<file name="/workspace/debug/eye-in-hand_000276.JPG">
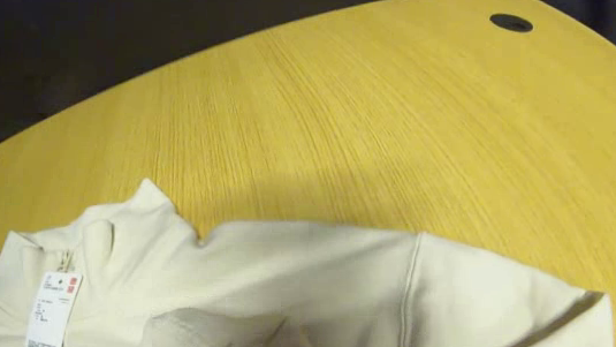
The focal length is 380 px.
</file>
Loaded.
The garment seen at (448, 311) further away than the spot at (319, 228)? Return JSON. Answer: {"answer": false}
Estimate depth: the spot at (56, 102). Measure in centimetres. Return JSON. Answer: {"answer_cm": 34.9}
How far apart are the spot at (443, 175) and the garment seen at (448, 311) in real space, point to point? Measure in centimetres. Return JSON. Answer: {"answer_cm": 11.2}
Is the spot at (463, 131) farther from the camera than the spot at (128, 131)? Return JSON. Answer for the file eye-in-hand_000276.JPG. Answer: {"answer": false}
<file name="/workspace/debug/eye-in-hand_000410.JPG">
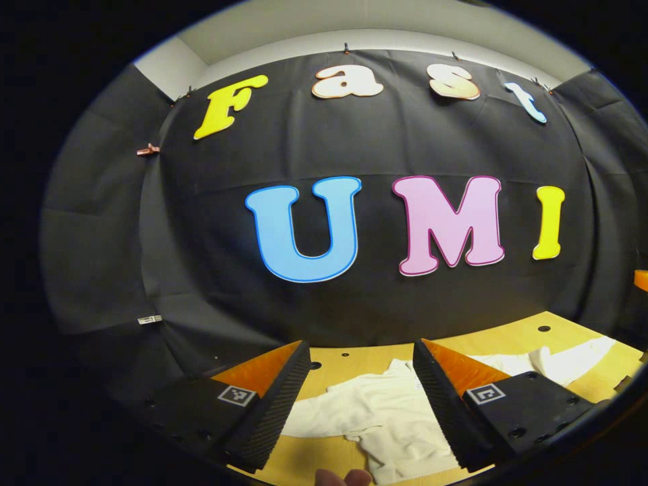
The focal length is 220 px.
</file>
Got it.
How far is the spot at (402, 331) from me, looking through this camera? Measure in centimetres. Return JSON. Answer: {"answer_cm": 63.1}
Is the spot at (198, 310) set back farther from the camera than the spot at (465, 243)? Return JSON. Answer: {"answer": true}
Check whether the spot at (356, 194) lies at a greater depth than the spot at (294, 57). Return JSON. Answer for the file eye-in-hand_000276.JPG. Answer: {"answer": false}
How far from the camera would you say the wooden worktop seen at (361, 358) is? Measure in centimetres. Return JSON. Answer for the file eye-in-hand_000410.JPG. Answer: {"answer_cm": 62.0}
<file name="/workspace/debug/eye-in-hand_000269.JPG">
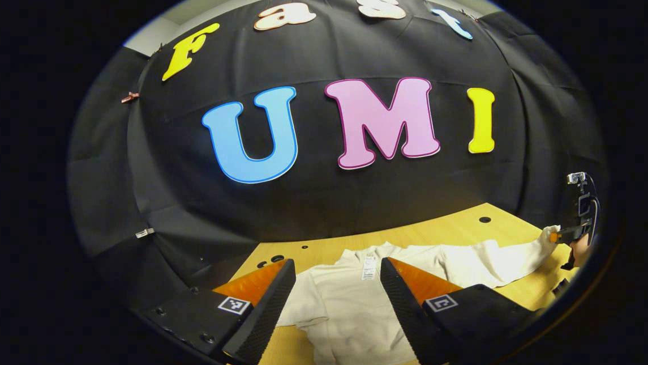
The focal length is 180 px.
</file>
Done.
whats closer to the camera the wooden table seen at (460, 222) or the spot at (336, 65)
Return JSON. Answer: {"answer": "spot at (336, 65)"}
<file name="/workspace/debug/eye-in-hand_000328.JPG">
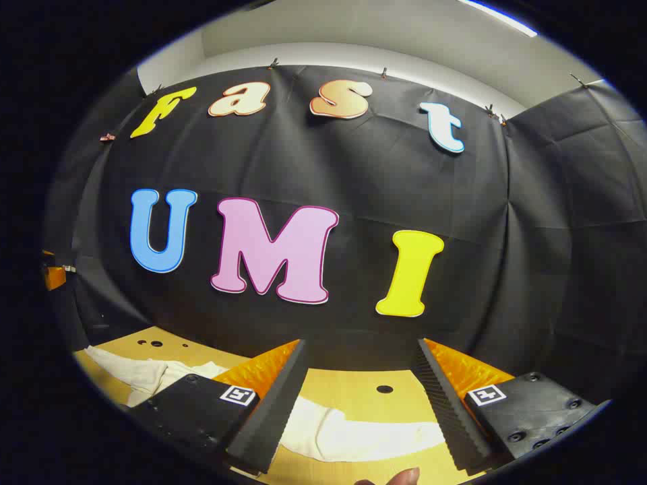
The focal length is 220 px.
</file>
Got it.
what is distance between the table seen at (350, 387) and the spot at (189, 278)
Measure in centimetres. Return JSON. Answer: {"answer_cm": 66.6}
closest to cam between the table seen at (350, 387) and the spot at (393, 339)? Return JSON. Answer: {"answer": "table seen at (350, 387)"}
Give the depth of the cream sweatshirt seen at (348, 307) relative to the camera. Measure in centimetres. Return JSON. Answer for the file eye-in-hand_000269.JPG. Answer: {"answer_cm": 32.9}
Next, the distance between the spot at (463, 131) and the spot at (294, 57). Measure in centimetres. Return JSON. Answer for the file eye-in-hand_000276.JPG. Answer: {"answer_cm": 20.4}
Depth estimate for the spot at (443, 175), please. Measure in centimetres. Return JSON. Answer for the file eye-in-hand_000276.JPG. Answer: {"answer_cm": 24.5}
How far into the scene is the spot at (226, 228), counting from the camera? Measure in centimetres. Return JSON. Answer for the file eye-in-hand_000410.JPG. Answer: {"answer_cm": 64.0}
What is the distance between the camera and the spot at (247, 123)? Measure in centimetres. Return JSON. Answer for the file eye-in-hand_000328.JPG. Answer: {"answer_cm": 63.8}
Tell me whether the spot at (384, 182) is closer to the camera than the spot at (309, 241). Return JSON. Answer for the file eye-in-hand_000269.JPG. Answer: {"answer": true}
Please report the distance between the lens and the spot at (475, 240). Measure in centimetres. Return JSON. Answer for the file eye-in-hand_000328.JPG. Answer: {"answer_cm": 62.7}
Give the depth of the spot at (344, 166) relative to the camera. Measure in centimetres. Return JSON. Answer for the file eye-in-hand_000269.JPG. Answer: {"answer_cm": 56.0}
